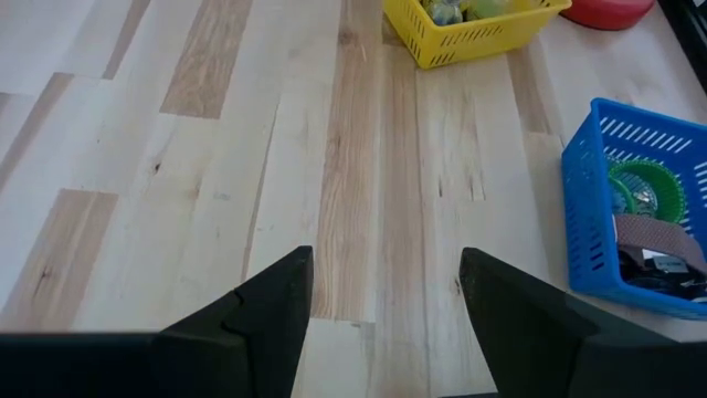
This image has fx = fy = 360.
Which direction and how far sideways to align the fingertips with the blue basket seen at <624, 133>? Measure in centimetres. Format: JSON Count right as positive.
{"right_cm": 21.1}
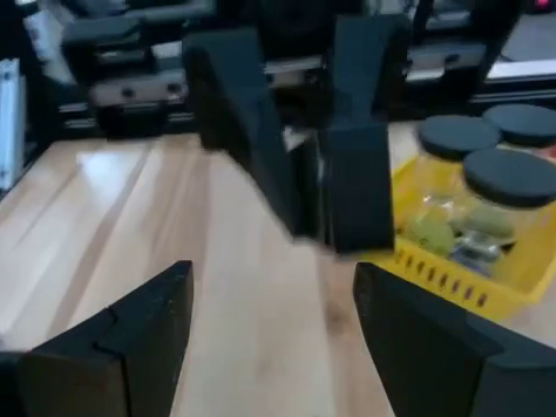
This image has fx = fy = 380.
Which direction and how far sideways to align the fingertips with the yellow basket seen at <492, 298>? Measure in centimetres. Format: JSON Positive means right.
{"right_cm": 12.5}
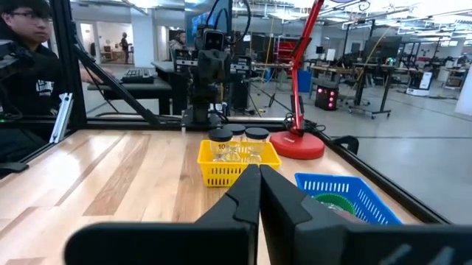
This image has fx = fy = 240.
Which direction and how far sideways to align the fingertips with the blue basket seen at <349, 187>? Measure in centimetres. Format: JSON Count right as positive.
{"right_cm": 17.8}
